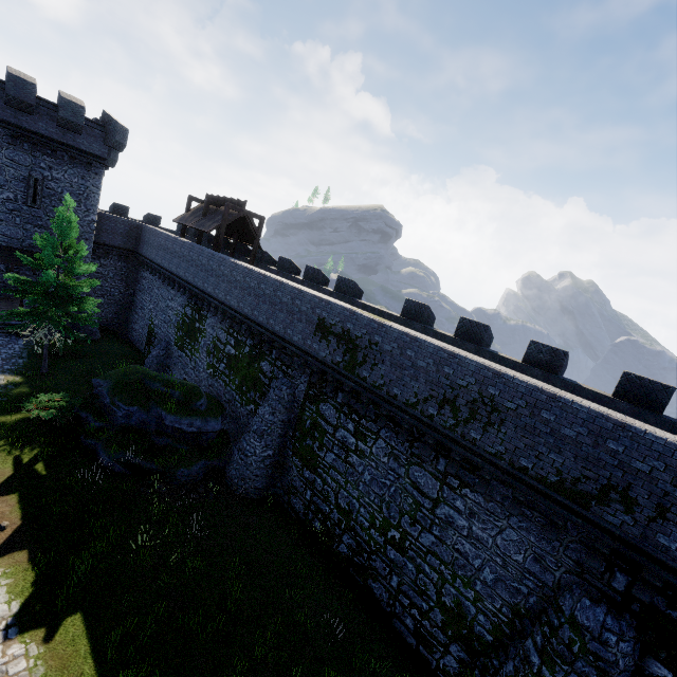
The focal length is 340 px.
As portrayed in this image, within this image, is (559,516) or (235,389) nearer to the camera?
(559,516)

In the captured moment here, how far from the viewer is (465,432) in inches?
417

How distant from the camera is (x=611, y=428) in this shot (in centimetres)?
827

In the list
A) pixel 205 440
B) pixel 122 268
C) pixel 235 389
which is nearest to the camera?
pixel 205 440

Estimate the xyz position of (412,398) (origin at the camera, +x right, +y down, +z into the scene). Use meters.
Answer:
(2.58, 2.10, 11.88)

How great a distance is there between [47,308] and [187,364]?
8489mm

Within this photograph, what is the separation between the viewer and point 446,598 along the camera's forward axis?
36.9ft

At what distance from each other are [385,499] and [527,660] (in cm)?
563

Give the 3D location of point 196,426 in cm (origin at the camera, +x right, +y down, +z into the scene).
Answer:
(-709, 440, 1686)

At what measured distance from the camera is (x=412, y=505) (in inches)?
481

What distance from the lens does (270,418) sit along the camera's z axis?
53.9ft

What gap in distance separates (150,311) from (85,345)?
17.7 ft

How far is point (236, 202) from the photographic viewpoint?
24.1m

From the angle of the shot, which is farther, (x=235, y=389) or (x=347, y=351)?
(x=235, y=389)

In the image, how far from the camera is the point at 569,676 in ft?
26.5

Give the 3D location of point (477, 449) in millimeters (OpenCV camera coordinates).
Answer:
(4231, 3363, 10297)

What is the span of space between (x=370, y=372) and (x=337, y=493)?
5658 millimetres

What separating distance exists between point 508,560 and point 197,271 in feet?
73.6

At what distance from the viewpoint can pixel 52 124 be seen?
2264 cm

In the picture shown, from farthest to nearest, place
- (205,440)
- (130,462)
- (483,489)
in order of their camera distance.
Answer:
(205,440)
(130,462)
(483,489)

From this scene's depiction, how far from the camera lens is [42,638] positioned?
29.9 feet

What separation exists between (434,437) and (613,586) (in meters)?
5.49
